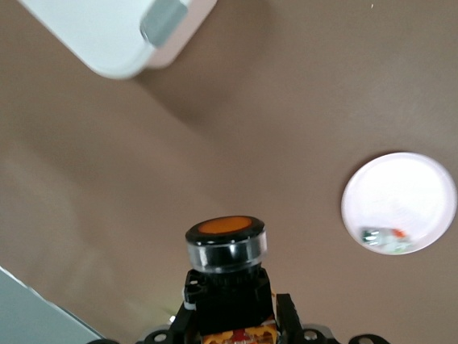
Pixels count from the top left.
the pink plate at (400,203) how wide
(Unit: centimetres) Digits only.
19.2
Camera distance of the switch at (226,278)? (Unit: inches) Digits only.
5.0
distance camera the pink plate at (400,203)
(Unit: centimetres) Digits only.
54.9
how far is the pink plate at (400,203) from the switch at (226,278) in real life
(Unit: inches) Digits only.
19.6
